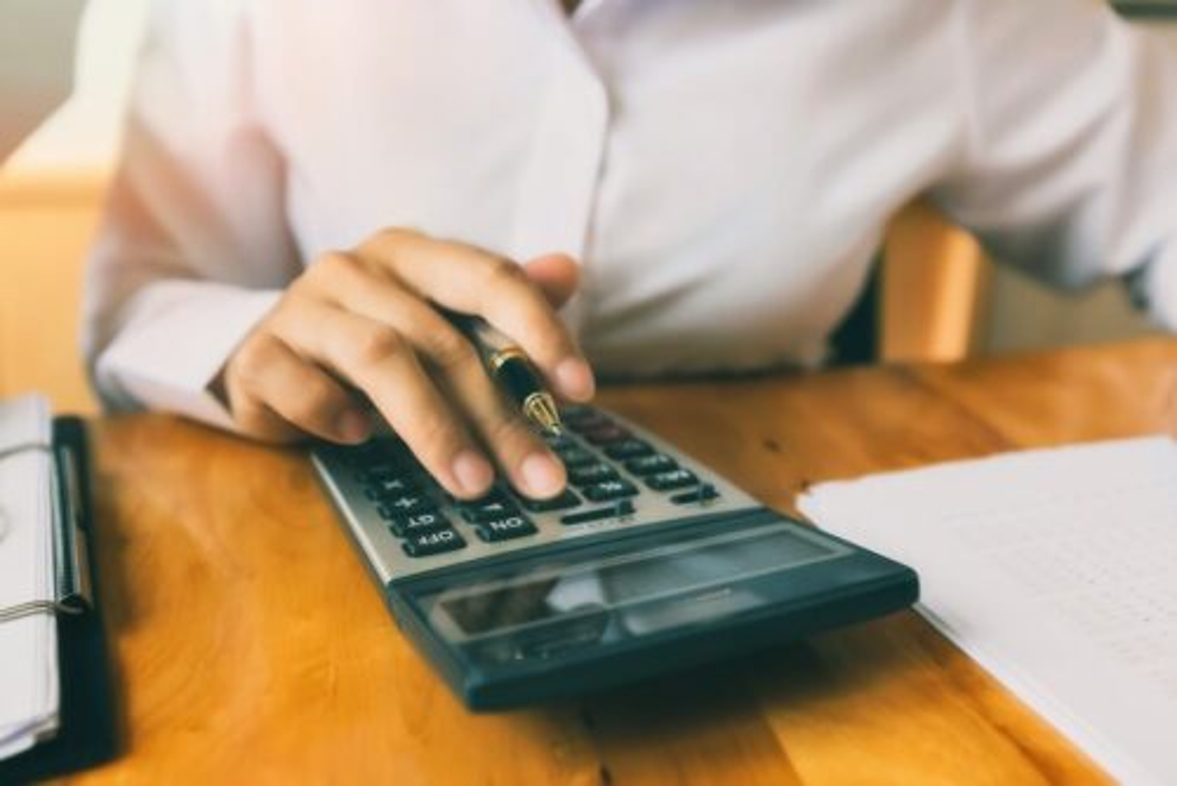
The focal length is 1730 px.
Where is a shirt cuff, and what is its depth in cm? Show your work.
Position in the image: (180, 347)
Edges: (109, 401), (278, 290)
Size in pixels = √((278 − 109)² + (401 − 290)²) = 202 px
Real size ≈ 7.8 cm
Distance = focal length × real size / size in pixels = 1730 × 7.8 / 202 = 66.8 cm
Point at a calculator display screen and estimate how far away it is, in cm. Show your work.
Position in the image: (622, 594)
Edges: (434, 627), (843, 547)
Size in pixels = √((843 − 434)² + (627 − 547)²) = 417 px
Real size ≈ 11.3 cm
Distance = focal length × real size / size in pixels = 1730 × 11.3 / 417 = 46.9 cm
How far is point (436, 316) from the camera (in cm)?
55.6
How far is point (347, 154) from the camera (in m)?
0.733
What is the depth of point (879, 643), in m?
0.491
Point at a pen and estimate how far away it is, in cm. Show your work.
Position in the image: (511, 370)
Edges: (453, 311), (559, 431)
Size in pixels = √((559 − 453)² + (431 − 311)²) = 160 px
Real size ≈ 4.9 cm
Distance = focal length × real size / size in pixels = 1730 × 4.9 / 160 = 53.0 cm
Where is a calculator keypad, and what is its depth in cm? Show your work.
Position in the image: (509, 516)
Edges: (340, 502), (740, 493)
Size in pixels = √((740 − 340)² + (502 − 493)²) = 400 px
Real size ≈ 12.5 cm
Distance = focal length × real size / size in pixels = 1730 × 12.5 / 400 = 54.1 cm
